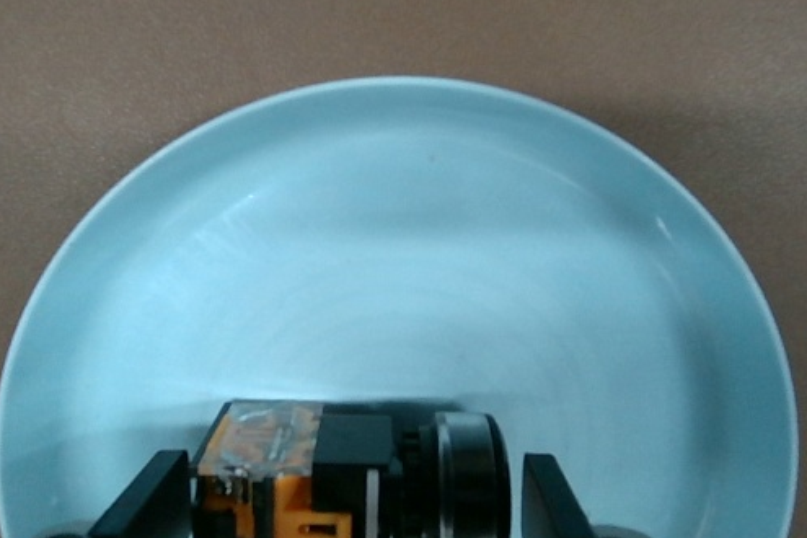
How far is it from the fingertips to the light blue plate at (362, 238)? My estimate: 0.07 meters.
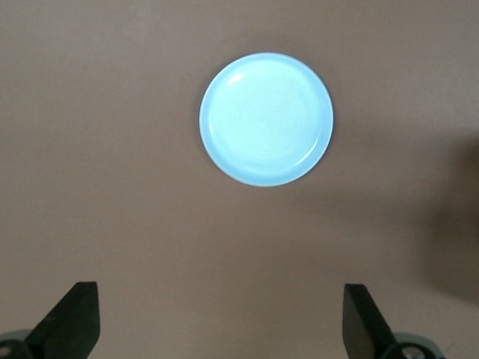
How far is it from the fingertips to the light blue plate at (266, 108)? My estimate: 0.44 meters.
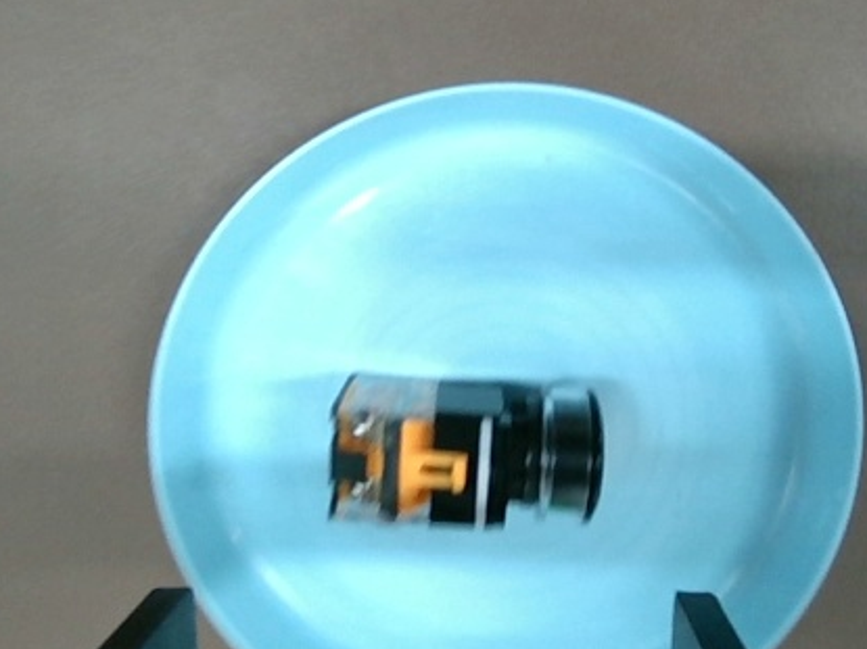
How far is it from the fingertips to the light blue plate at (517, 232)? My estimate: 0.10 meters.
